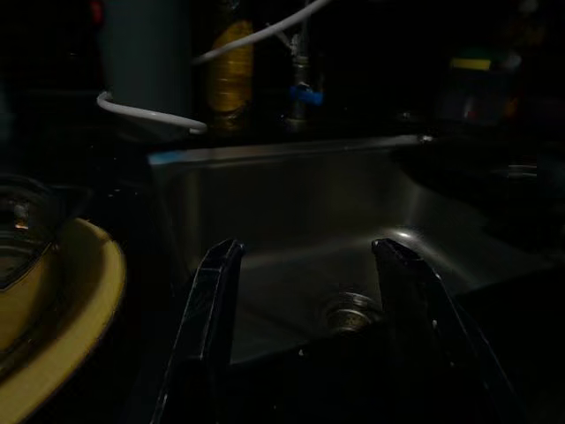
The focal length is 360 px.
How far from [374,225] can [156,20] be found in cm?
49.3

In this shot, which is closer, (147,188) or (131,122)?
(147,188)

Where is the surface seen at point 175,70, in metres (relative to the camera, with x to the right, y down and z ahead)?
(-0.146, -0.181, 0.470)

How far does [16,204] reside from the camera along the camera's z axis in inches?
8.74

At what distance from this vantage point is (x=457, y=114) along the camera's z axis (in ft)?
2.466

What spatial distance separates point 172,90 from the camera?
0.477 meters

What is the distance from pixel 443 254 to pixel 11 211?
62.8cm

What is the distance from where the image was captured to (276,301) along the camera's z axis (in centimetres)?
54.6

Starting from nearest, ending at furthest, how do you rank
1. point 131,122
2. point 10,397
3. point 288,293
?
point 10,397
point 131,122
point 288,293

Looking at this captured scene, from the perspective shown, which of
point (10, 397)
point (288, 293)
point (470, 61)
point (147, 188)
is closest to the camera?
point (10, 397)

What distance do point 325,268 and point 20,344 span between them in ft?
1.644

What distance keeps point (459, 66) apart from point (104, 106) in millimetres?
651

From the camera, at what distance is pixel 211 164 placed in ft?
1.722

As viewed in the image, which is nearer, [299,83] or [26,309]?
[26,309]

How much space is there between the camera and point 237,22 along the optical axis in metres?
0.534

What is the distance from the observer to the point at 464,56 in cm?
71.2

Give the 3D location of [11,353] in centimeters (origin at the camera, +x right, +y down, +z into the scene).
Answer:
(-12.4, 6.6, 16.1)

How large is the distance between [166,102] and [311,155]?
9.34 inches

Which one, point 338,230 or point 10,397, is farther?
point 338,230

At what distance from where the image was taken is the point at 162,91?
46.9cm

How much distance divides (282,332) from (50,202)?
0.359 m

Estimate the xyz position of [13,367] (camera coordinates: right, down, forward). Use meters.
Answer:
(-0.123, 0.071, 0.160)

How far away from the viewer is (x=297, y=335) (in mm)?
497
